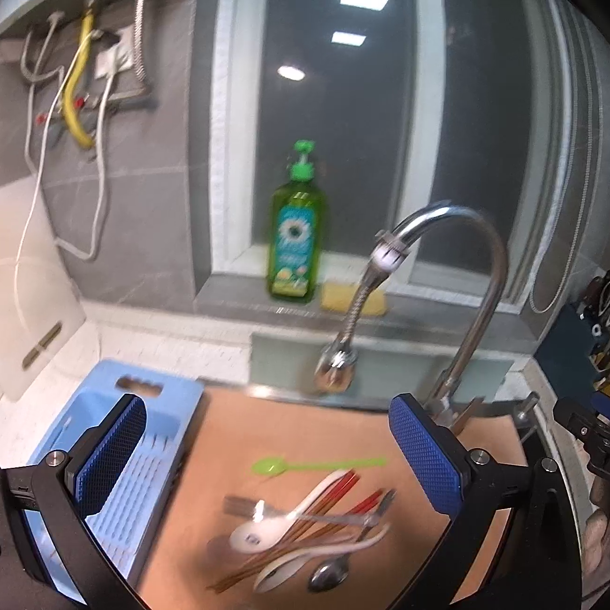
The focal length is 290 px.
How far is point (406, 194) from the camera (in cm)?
48.0
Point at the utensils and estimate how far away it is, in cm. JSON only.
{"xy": [316, 538], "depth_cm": 24.3}
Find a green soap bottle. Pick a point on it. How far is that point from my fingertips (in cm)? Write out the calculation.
Where the fingertips would meet: pixel (268, 387), depth ≈ 13.1 cm
Green soap bottle: pixel (295, 240), depth ≈ 45.8 cm
Forward = object depth - fingertip depth = 45.8 - 13.1 = 32.7 cm
Right of the fingertips ≈ 4.2 cm
Down from the fingertips ≈ -15.2 cm
Distance = √(forward² + right² + down²) = √(32.7² + 4.2² + (-15.2)²) = 36.3 cm
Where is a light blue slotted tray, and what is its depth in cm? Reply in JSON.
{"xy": [161, 437], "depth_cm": 35.7}
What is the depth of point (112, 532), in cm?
23.6
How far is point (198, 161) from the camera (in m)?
0.43
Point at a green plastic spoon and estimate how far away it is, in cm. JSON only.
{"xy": [311, 466], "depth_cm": 32.3}
